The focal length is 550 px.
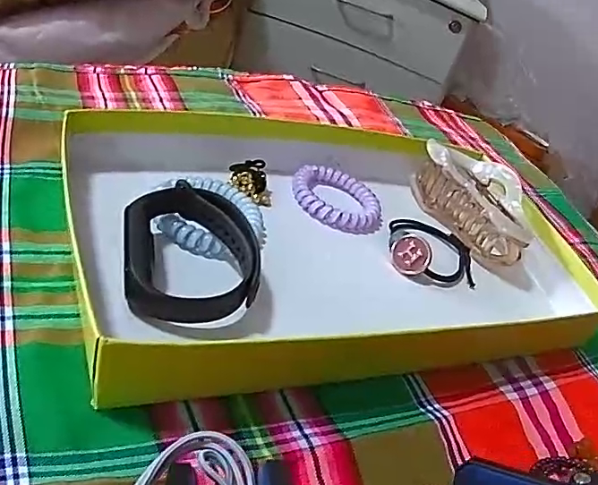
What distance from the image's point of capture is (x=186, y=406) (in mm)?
177

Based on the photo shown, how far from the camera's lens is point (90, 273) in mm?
208

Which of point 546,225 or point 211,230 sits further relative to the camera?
point 546,225

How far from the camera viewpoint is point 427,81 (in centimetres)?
95.3

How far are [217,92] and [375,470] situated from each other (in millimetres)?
279

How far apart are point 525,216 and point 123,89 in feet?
0.872

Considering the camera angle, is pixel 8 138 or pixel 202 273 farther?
pixel 8 138

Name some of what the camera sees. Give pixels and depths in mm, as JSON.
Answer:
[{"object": "grey nightstand", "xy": [359, 21], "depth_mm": 915}, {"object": "yellow tray", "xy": [323, 359], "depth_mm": 187}]

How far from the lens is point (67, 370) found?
170 millimetres

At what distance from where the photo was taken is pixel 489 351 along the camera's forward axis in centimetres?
23.8

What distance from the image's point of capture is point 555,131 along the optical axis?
1.369 m

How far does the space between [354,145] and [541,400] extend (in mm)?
179

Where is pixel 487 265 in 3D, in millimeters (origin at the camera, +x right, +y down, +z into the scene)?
(113, 11, 317)

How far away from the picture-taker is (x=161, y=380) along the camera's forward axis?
16.4cm

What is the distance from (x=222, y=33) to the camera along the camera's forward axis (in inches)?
36.89

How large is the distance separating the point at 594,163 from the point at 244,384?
59.12 inches

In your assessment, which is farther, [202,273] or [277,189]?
[277,189]

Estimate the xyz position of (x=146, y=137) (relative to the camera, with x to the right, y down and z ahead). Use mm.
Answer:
(-76, -55, 269)
